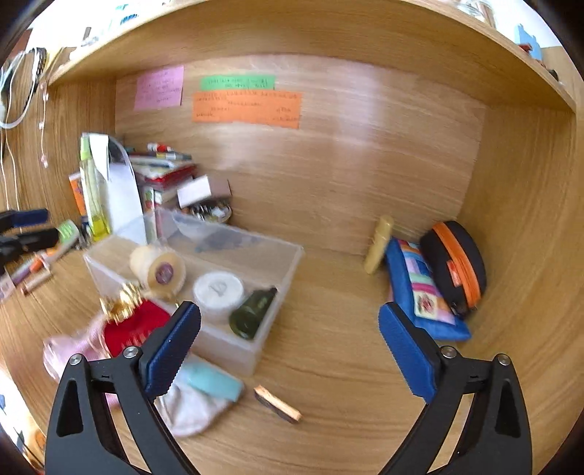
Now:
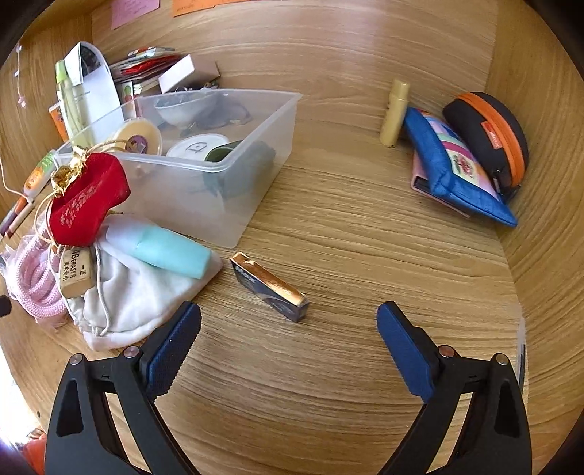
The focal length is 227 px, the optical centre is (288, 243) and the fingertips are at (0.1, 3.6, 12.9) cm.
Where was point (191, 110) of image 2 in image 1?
[205, 231]
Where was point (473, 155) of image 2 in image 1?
[437, 289]
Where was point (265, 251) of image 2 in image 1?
[273, 377]
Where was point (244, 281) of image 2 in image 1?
[260, 399]
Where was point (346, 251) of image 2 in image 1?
[330, 378]
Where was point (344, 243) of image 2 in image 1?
[329, 372]
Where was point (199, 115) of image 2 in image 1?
[212, 235]
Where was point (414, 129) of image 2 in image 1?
[392, 264]
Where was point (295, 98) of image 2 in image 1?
[299, 251]
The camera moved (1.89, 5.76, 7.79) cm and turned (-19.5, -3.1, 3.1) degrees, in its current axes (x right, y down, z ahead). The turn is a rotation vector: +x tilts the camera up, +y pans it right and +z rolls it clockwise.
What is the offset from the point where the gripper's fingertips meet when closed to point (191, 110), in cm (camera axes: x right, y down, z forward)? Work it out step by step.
Match in image 1: (205, 231)
Lens distortion: too large to triangulate
Depth ≈ 23.4 cm
Right of the camera ≈ -12.5 cm
Down from the camera ≈ -17.1 cm
Offset = (right, down, depth) − fingertips = (-12.5, -17.1, 23.4) − (0.1, 3.6, 12.9) = (-12.6, -20.7, 10.5) cm
Between the fingers? no
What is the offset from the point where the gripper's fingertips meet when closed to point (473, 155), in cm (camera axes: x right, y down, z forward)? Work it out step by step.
Match in image 1: (437, 289)
Lens distortion: too large to triangulate
Depth ≈ 16.8 cm
Right of the camera ≈ 20.0 cm
Down from the camera ≈ -9.4 cm
Offset = (right, down, depth) − fingertips = (20.0, -9.4, 16.8) − (0.1, 3.6, 12.9) = (19.9, -13.0, 3.9) cm
Between the fingers? no
